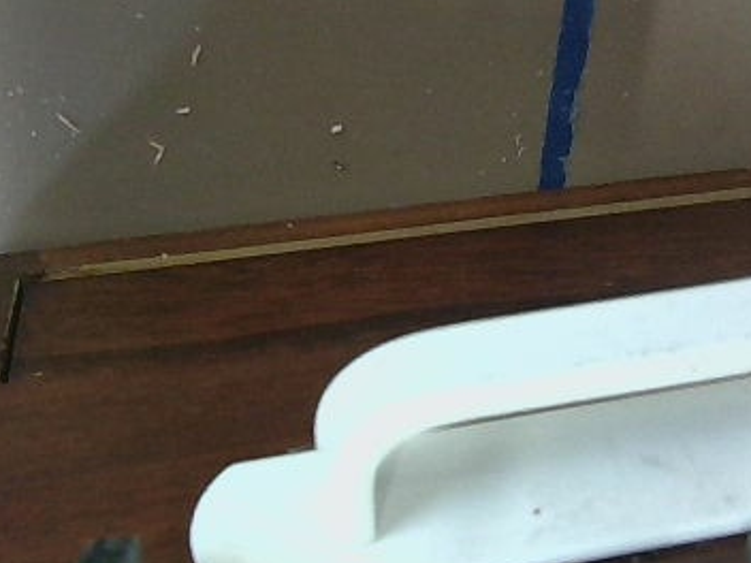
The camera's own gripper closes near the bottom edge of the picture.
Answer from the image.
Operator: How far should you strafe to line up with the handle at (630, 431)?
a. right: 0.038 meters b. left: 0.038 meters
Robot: a
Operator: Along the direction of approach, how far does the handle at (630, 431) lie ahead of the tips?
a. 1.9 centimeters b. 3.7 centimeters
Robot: b
